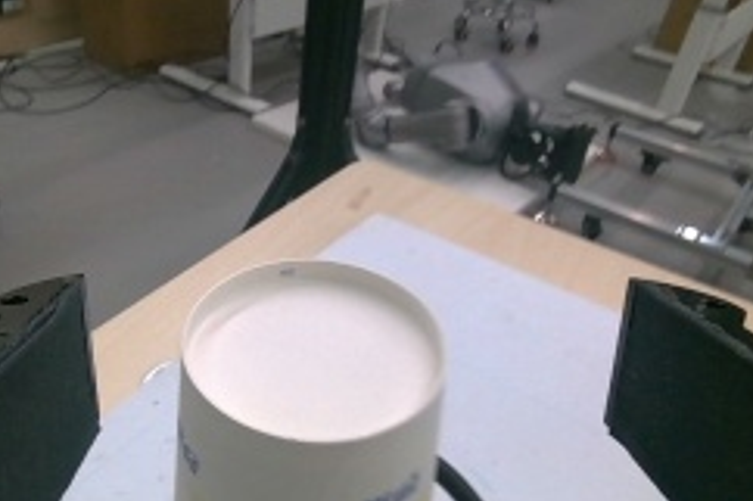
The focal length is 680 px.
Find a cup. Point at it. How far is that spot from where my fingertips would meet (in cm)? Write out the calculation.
Where the fingertips would meet: at (350, 352), depth ≈ 11.4 cm
Cup: at (312, 343), depth ≈ 14.4 cm
Forward = object depth − fingertip depth = 14.4 − 11.4 = 3.0 cm
Right of the fingertips ≈ -0.5 cm
Down from the fingertips ≈ 0.0 cm
Distance = √(forward² + right² + down²) = √(3.0² + (-0.5)² + 0.0²) = 3.0 cm
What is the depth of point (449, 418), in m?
0.385
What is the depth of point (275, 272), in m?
0.157
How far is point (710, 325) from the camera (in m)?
0.086
